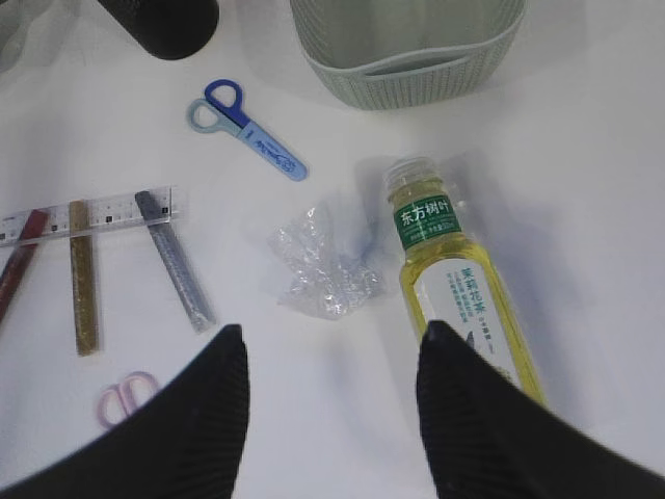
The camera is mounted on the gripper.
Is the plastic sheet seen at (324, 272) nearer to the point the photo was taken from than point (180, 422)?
no
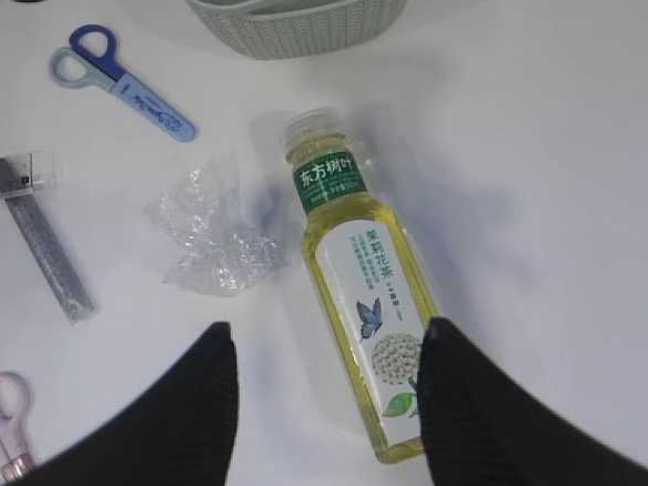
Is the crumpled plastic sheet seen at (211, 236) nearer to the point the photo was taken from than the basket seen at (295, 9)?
no
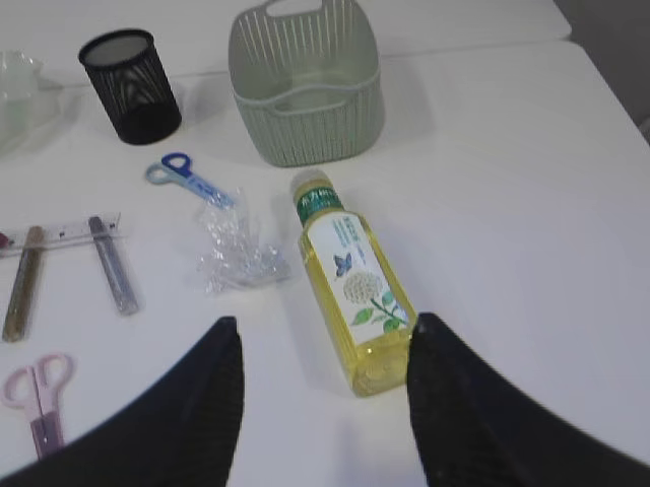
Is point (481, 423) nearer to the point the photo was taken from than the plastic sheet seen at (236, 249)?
yes
